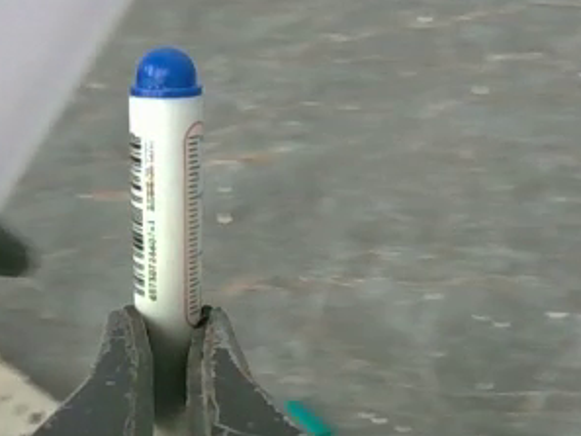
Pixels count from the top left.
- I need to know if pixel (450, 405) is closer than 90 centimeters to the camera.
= Yep
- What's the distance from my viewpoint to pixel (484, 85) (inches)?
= 20.5
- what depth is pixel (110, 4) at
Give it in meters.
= 0.774
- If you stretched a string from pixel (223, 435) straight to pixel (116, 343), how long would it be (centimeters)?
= 3.7
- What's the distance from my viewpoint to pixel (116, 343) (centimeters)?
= 12.2
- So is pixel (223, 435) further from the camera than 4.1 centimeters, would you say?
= Yep
